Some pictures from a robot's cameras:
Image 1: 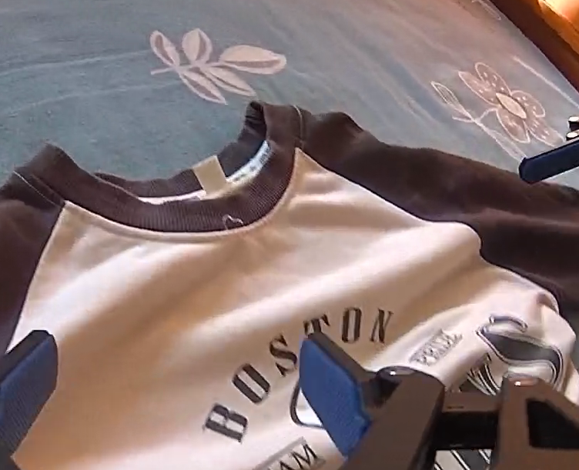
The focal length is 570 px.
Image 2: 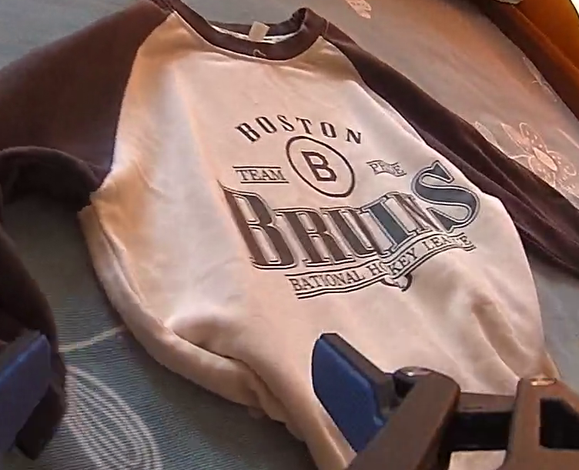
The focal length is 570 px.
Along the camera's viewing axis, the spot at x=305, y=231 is 15 in out.
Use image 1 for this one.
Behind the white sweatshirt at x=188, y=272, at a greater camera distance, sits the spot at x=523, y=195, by 8 in.
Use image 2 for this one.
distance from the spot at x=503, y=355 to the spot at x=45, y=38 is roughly 15 in
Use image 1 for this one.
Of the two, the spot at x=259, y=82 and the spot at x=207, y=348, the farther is the spot at x=259, y=82.
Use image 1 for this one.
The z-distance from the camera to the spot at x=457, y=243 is 14 in.
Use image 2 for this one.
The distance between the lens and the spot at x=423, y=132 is 22 in.
